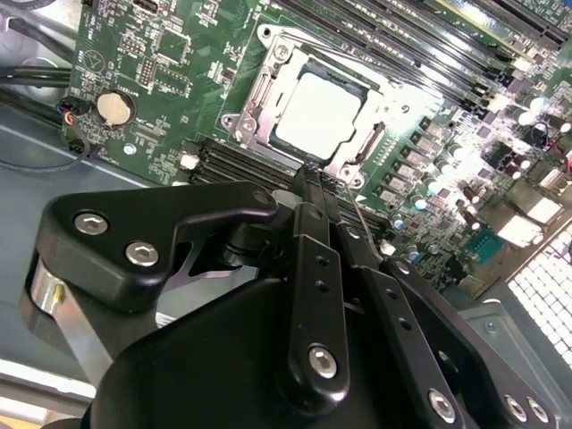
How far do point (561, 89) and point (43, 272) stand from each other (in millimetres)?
268

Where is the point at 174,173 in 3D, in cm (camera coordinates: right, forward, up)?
(-7.5, 24.2, 2.7)

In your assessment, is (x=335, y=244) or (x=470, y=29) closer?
(x=335, y=244)

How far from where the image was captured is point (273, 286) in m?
0.086

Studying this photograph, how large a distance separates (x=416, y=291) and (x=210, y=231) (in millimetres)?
63

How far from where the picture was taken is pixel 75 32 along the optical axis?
0.212m

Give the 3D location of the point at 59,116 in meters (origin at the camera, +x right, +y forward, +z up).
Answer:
(-0.151, 0.236, 0.065)

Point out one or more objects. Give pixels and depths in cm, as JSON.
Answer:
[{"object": "cpu", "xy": [319, 109], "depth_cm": 20.9}, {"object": "green motherboard", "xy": [161, 53], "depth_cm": 20.4}]

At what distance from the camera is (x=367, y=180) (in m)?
0.241

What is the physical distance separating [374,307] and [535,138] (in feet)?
0.640

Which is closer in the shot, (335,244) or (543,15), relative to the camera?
(335,244)

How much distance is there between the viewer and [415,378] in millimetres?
66

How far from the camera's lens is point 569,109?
214 millimetres

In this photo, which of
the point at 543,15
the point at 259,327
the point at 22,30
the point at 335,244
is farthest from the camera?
the point at 22,30

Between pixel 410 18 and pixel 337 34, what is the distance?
0.040 m

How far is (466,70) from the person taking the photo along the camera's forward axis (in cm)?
20.1

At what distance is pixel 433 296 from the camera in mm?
108

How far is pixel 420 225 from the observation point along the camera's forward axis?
258 mm
